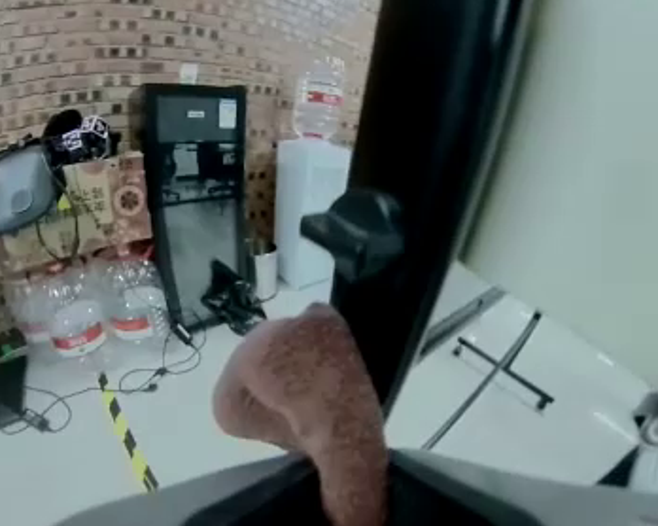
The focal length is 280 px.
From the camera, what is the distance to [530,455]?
31.71 inches

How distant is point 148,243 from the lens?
3.278ft

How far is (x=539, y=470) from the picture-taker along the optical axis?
0.74 meters

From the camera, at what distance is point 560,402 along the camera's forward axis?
3.494 feet

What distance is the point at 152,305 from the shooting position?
103.6 cm

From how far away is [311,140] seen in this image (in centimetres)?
144.9

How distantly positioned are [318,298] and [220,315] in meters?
0.60

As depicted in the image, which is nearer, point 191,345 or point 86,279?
point 86,279

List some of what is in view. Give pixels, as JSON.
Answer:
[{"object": "reddish-brown cloth", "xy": [307, 400]}]

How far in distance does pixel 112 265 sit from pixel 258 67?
1193 mm

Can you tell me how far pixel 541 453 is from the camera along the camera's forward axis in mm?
809

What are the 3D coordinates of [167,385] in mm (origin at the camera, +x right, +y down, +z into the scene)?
(-638, 452, 974)

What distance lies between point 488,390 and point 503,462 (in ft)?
1.25

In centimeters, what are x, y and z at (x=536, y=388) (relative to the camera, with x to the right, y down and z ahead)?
(95.2, 54.6, 104.7)

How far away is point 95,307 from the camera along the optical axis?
2.949ft

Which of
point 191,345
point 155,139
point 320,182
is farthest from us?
point 320,182

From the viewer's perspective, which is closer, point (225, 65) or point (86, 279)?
point (86, 279)

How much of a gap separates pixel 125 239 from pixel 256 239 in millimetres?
923
